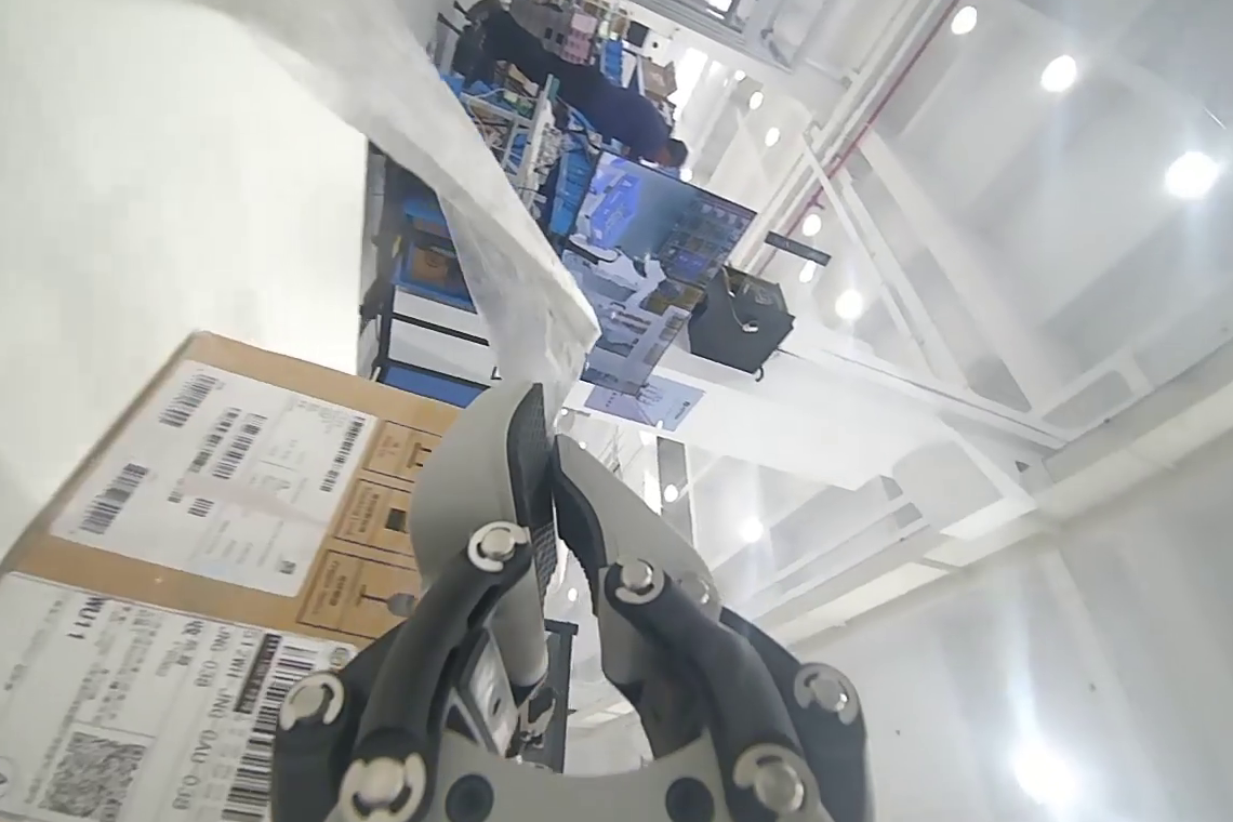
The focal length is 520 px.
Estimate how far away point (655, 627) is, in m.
0.081
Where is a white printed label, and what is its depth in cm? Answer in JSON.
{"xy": [226, 480], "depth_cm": 22.0}
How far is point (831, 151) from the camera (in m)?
4.776
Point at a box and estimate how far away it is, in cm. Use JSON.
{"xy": [226, 547], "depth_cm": 20.5}
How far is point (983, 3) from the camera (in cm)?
385.9
